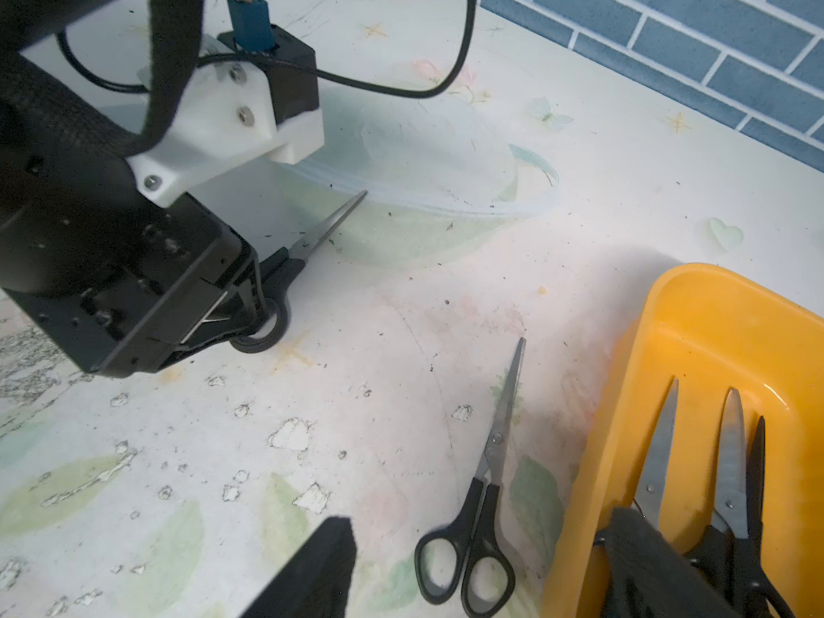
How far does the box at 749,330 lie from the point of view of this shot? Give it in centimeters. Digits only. 27.0
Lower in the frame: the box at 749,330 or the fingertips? the fingertips
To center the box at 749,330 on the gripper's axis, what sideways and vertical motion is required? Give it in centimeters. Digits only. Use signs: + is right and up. (+19.2, -4.8)
